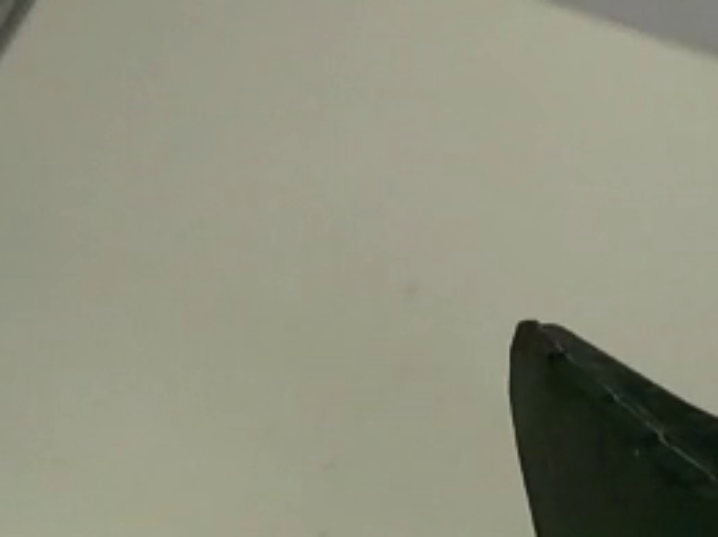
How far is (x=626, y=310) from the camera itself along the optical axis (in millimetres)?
666

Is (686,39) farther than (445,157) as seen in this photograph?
Yes

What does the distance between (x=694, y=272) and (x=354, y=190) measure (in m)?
0.216

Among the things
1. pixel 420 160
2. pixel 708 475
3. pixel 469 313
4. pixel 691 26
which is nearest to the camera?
pixel 708 475

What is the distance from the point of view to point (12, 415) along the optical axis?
56.6 cm

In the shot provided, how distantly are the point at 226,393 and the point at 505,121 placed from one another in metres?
0.267

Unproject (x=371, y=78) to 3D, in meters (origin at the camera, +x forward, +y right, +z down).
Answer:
(0.715, 0.007, -0.127)

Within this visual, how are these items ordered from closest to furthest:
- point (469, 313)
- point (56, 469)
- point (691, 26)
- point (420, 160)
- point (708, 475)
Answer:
point (708, 475)
point (56, 469)
point (469, 313)
point (420, 160)
point (691, 26)

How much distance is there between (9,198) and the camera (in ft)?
2.050

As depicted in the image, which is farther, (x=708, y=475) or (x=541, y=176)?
(x=541, y=176)

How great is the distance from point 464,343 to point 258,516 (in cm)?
15.8

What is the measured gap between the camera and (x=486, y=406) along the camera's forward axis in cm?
62.0

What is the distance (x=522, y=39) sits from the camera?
753 mm

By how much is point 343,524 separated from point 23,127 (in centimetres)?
30.7

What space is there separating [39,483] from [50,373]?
2.39 inches

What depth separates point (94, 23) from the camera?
695 millimetres

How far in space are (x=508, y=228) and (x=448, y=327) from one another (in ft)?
0.268

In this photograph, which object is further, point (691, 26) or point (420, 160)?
point (691, 26)

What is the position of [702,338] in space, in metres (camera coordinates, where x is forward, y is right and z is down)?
(0.667, 0.204, 0.041)

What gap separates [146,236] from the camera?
0.630 metres

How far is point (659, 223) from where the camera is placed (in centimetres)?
70.1

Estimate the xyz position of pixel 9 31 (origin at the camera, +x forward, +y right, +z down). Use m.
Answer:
(0.699, -0.235, -0.159)

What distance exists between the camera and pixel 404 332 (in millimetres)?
632
